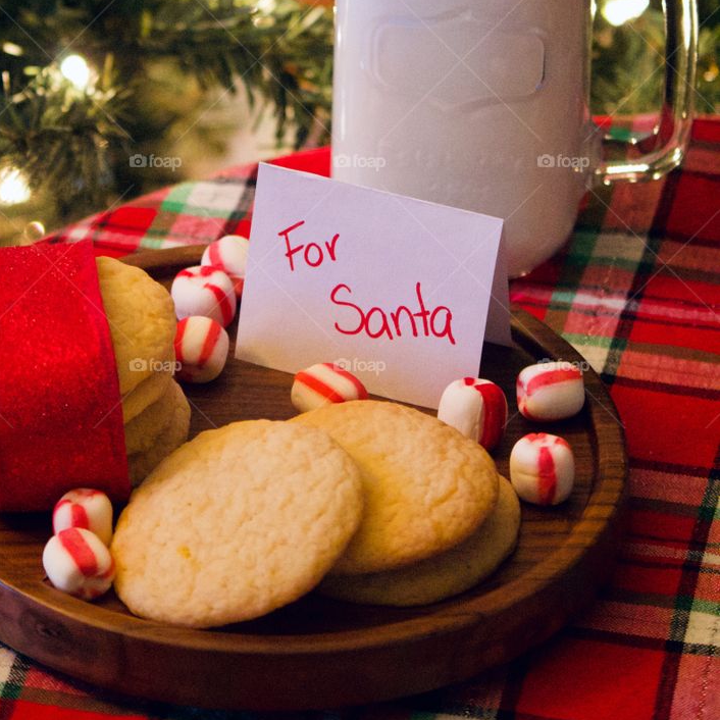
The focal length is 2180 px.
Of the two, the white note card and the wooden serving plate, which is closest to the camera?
the wooden serving plate
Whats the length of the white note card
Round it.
9 centimeters
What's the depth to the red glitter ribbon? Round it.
62 centimeters
